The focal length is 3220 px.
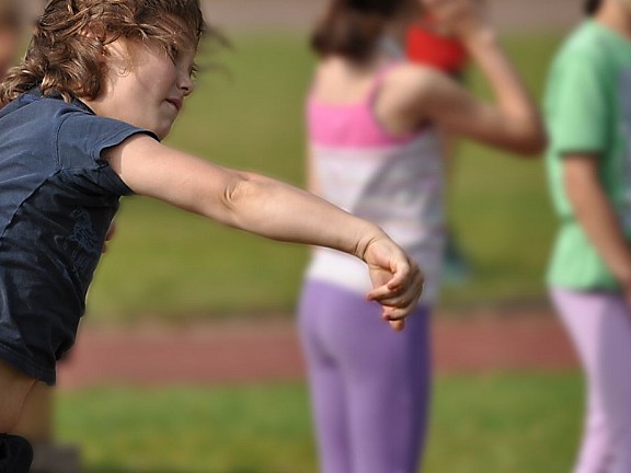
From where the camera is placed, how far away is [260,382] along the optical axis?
1624 centimetres

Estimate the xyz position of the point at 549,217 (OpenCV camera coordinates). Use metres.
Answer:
(1.91, -0.16, 26.29)

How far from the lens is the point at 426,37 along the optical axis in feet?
65.1

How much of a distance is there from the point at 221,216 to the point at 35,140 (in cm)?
52

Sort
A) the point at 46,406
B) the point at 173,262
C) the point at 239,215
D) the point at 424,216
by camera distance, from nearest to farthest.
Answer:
the point at 239,215 < the point at 424,216 < the point at 46,406 < the point at 173,262

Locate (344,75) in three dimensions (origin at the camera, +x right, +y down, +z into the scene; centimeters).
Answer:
(8, -43, 865)

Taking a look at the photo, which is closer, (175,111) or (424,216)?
(175,111)

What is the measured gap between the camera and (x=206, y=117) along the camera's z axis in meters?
40.5

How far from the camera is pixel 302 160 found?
32.4m

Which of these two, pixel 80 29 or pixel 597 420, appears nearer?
pixel 80 29

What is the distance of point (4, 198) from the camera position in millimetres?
5597

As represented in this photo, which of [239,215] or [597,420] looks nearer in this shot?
[239,215]

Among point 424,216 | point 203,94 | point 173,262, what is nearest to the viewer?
point 424,216

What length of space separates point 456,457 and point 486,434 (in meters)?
0.74

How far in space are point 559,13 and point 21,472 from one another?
5009cm

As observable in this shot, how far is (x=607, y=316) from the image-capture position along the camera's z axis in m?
8.87

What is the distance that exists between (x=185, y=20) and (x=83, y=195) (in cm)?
42

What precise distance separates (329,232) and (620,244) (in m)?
3.65

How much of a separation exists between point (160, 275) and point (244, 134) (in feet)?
51.0

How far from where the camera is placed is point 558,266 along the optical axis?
9178 mm

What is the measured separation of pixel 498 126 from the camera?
8.68 meters

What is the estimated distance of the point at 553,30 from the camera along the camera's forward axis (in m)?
51.6

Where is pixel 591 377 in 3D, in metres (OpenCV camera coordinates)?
(0.77, 0.39, 8.97)
